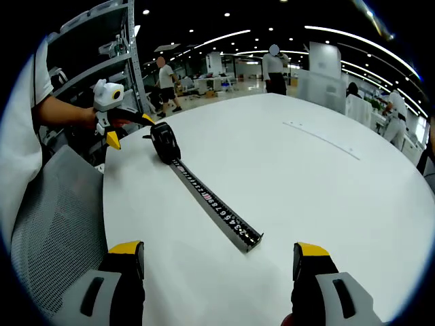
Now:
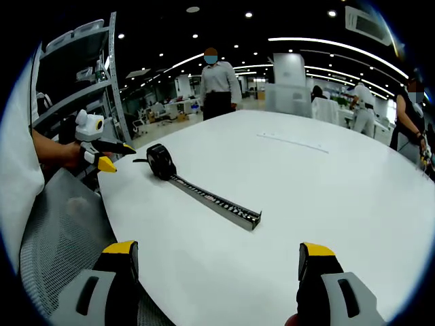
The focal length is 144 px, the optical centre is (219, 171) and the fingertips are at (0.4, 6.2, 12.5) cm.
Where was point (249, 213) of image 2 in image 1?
[248, 230]
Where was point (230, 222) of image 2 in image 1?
[224, 234]
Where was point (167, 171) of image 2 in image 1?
[169, 154]
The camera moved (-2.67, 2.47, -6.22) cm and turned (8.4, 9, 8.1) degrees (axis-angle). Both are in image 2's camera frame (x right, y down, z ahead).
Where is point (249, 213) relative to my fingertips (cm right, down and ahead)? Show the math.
In image 1: (248, 230)
Lens distortion: small
With the camera's turn undone = (248, 230) rotated by (-8.4, -9, -8.1) degrees = (236, 251)
Parallax in y = 251 - 213 = 38 px
Pixels from centre = 251 - 171 = 80 px
Depth = (focal length * move down - pixels from centre * move ahead) / parallax = (144 * 2.47 - 80 * (-6.22)) / 38 = (355.68 - (-497.6)) / 38 = 853.28 / 38 = 22.5 cm
Right of the camera: about 4.8 cm
Down from the camera: about 6.9 cm
Offset = (right, down, depth) - fingertips = (4.8, 6.9, 22.5) - (0.4, 6.2, 12.5) = (4.4, 0.7, 10.0) cm
Between the fingers? no
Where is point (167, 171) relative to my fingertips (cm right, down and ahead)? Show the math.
In image 1: (169, 154)
Lens distortion: small
With the camera's turn undone = (169, 154) rotated by (-8.4, -9, -8.1) degrees = (142, 184)
Parallax in x = 142 - 167 = -25 px
Pixels from centre = 142 - 219 = -77 px
Depth = (focal length * move right - pixels from centre * move ahead) / parallax = (144 * (-2.67) - (-77) * (-6.22)) / (-25) = (-384.48 - 478.94) / (-25) = -863.42 / (-25) = 34.5 cm
Right of the camera: about -12.9 cm
Down from the camera: about 0.0 cm
Offset = (right, down, depth) - fingertips = (-12.9, 0.0, 34.5) - (0.4, 6.2, 12.5) = (-13.3, -6.2, 22.0) cm
Between the fingers? no
